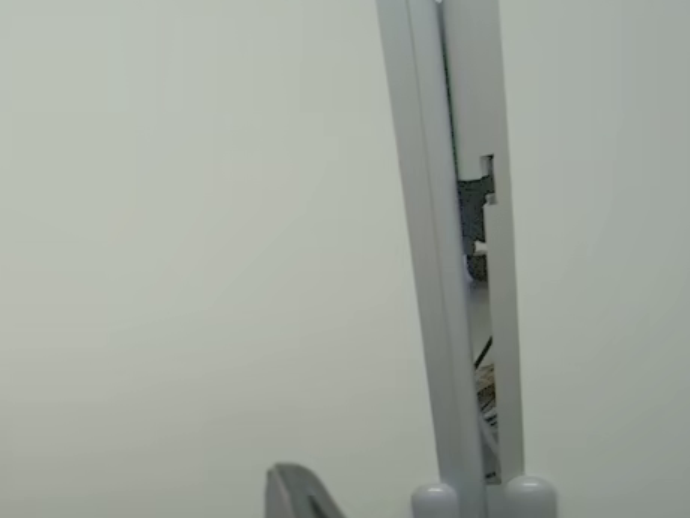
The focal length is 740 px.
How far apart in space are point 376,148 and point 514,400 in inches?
9.02

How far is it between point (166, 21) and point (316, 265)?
0.227m

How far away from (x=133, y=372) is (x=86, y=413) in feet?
0.248

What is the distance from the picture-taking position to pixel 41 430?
0.721 m

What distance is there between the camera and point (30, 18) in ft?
2.027

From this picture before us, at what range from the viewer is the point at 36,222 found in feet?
2.188

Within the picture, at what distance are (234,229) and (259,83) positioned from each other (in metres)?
0.116

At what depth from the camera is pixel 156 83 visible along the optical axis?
0.628 meters

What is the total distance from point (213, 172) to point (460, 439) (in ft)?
1.006

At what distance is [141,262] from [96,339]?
3.65 inches

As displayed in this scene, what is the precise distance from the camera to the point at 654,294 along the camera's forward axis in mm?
620

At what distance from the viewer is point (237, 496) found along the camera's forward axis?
27.86 inches

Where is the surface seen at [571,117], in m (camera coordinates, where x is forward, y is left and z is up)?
(0.605, -0.146, 0.091)

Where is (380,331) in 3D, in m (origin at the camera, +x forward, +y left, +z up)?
(0.654, -0.029, -0.061)

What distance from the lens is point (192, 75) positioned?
625 mm

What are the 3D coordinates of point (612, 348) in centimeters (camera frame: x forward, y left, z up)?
(63.2, -19.4, -7.1)

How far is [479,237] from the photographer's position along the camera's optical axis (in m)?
0.640

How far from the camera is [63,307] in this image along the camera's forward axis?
685 mm
